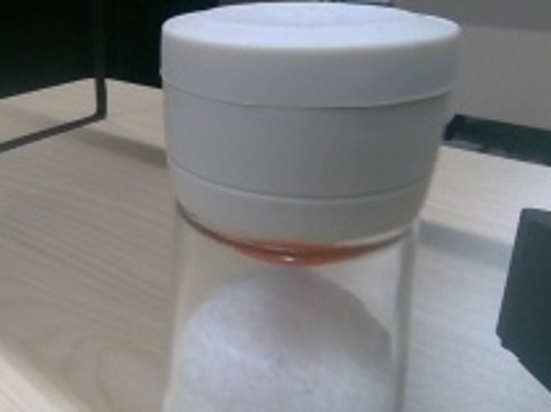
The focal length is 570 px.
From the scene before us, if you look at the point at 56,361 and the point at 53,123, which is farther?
the point at 53,123

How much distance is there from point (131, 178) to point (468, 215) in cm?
21.1

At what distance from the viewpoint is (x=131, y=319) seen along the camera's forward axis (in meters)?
0.24

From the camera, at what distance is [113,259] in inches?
10.96

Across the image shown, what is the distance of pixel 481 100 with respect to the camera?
144.6 cm

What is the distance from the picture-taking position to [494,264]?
314 millimetres

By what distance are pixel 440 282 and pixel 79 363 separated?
0.18 m

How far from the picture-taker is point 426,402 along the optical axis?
21.9 cm

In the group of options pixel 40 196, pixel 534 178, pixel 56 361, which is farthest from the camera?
pixel 534 178

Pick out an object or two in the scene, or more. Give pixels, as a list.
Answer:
- jar [301, 249]

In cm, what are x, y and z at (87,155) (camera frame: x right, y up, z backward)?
(-14.0, 3.8, -40.6)

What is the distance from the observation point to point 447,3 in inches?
55.61

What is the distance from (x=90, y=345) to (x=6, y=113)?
1.134ft

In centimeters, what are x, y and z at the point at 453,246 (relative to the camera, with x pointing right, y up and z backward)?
(9.3, -2.1, -32.8)

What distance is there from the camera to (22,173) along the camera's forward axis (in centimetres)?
36.9

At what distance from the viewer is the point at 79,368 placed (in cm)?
20.4

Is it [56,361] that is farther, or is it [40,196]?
[40,196]

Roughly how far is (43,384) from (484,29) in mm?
1395
